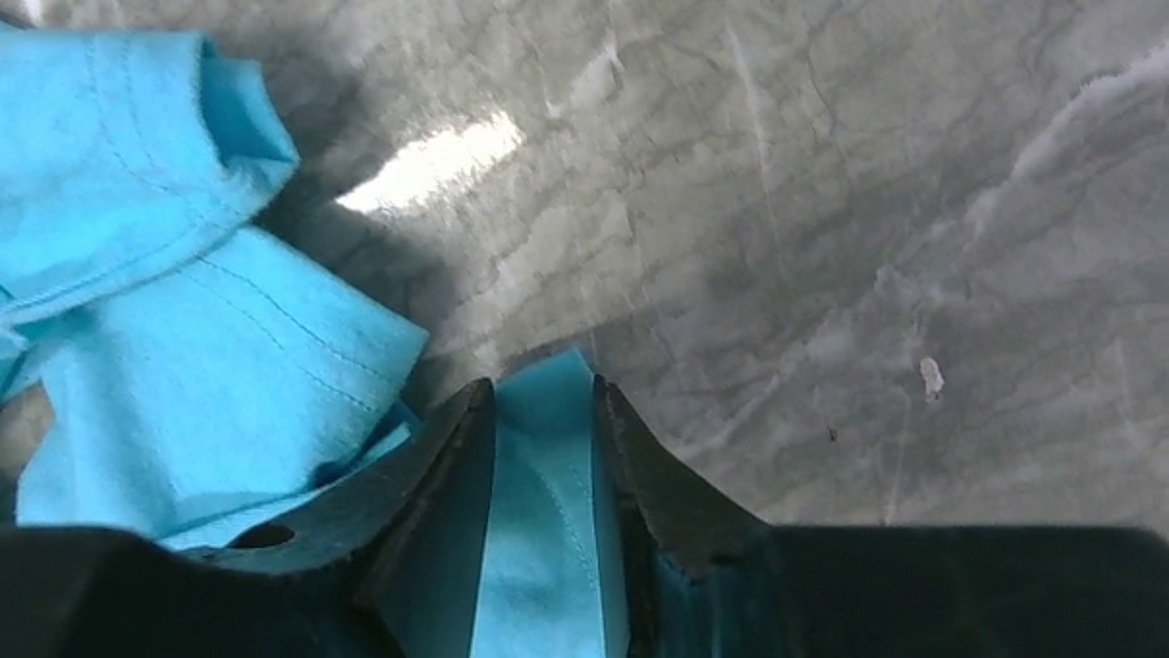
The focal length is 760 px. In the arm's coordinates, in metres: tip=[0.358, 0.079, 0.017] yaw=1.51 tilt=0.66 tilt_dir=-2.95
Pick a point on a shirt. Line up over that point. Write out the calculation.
Shirt: at (128, 193)
Spot straight below the gripper: (544, 394)
Offset right in the picture ≈ -0.070 m
Offset up in the picture ≈ 0.042 m
Picture right, in the arm's axes = (cos(yaw), sin(yaw)) = (cos(1.51), sin(1.51)) = (0.061, 0.998)
Picture up, in the arm's axes = (-sin(yaw), cos(yaw)) = (-0.998, 0.061)
Move = offset right × picture right + offset up × picture up = -0.070 × (0.061, 0.998) + 0.042 × (-0.998, 0.061) = (-0.046, -0.067) m
Goal = tip + move = (0.358, 0.079) + (-0.046, -0.067) = (0.312, 0.012) m
Length of the move = √((-0.046)² + (-0.067)²) = 0.081 m
Lined up before moving (within 0.02 m)? 0.081 ≥ 0.02, so no
